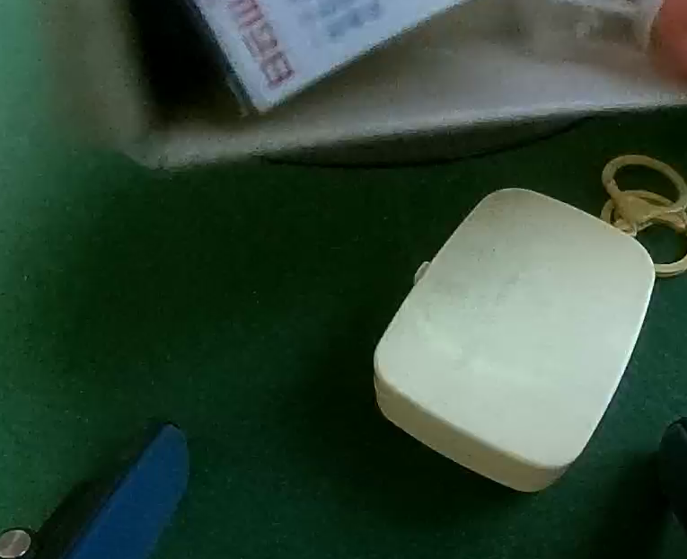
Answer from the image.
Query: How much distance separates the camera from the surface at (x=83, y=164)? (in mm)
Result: 173 mm.
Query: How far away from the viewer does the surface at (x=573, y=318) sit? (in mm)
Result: 96 mm.
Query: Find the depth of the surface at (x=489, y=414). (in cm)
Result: 8.9 cm.
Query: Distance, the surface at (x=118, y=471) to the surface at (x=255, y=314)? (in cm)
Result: 5.3 cm.
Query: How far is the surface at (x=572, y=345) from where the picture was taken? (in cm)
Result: 9.3 cm.
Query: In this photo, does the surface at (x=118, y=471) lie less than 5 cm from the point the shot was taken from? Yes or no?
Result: No.
